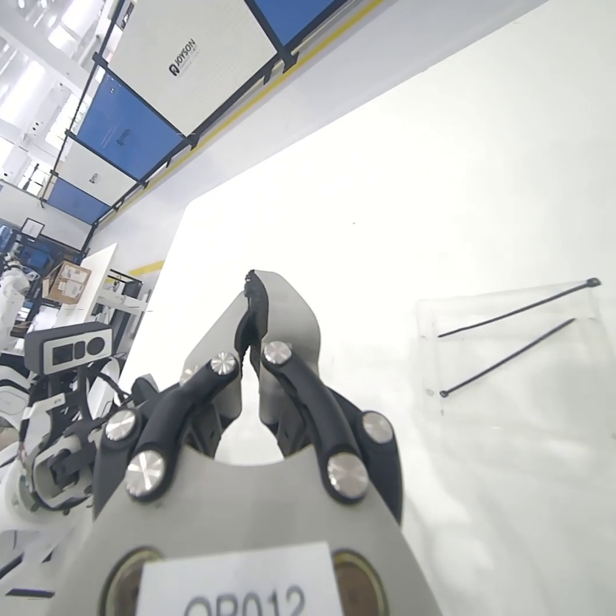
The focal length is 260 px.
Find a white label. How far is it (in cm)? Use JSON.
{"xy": [291, 580], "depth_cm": 4.3}
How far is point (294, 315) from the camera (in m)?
0.10
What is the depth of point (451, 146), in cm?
29.4
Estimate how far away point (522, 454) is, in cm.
17.5
